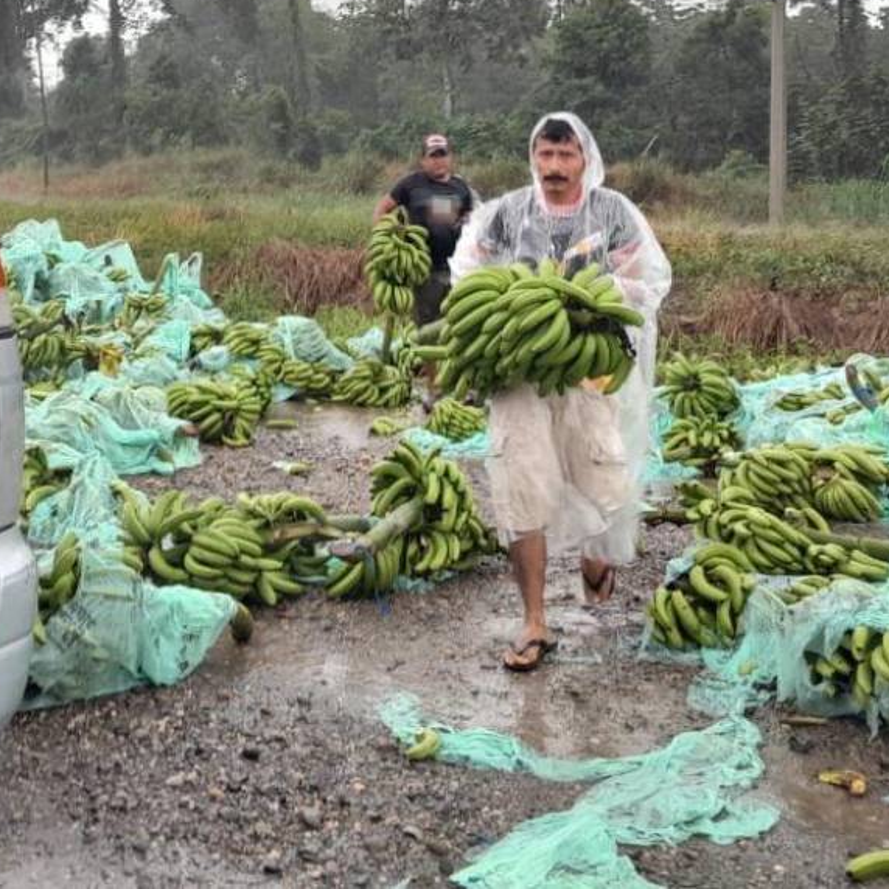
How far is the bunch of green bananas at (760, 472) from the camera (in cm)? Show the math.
Edge pixels: (718, 476), (810, 476)
Actual size ≈ 38.5 cm
Apparent size = 810 - 718 = 92 px
Focal length ≈ 1420 px
Distance from the camera = focal length · actual size / apparent size = 1420 · 38.5 / 92 = 594.2 cm
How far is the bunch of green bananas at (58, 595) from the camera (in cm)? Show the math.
Edge pixels: (74, 535), (40, 643)
Actual size ≈ 35.8 cm
Apparent size = √((74 - 40)² + (643 - 535)²) = 113 px
Distance from the camera = focal length · actual size / apparent size = 1420 · 35.8 / 113 = 449.9 cm
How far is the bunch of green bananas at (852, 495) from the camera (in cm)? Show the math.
Edge pixels: (813, 490), (882, 511)
Actual size ≈ 29.9 cm
Apparent size = √((882 - 813)² + (511 - 490)²) = 72 px
Distance from the camera = focal length · actual size / apparent size = 1420 · 29.9 / 72 = 589.7 cm
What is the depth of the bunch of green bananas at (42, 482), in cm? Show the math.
Edge pixels: (21, 515), (67, 470)
Actual size ≈ 29.8 cm
Apparent size = √((67 - 21)² + (515 - 470)²) = 64 px
Distance from the camera = focal length · actual size / apparent size = 1420 · 29.8 / 64 = 661.2 cm
